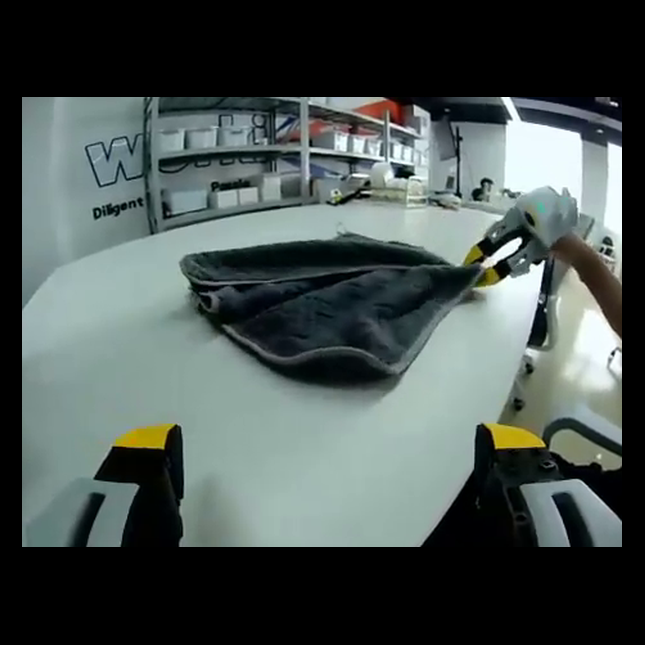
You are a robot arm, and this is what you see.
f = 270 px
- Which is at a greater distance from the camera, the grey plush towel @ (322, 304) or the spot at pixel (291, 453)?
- the grey plush towel @ (322, 304)
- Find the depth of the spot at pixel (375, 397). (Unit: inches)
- 7.2 inches
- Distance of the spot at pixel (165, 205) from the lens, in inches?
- 78.9 inches
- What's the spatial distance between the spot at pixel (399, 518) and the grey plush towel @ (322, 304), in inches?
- 7.7 inches
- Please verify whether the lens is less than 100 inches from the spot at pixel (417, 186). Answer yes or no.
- yes
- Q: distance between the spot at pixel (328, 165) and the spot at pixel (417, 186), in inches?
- 102.4 inches
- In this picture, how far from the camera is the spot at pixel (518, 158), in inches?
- 150.8 inches
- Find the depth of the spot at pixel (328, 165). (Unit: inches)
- 133.0 inches
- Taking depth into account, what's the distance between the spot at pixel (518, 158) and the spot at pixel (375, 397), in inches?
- 256.0 inches
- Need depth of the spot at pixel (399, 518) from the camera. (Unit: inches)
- 4.1 inches
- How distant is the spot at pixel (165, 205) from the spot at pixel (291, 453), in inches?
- 101.7 inches
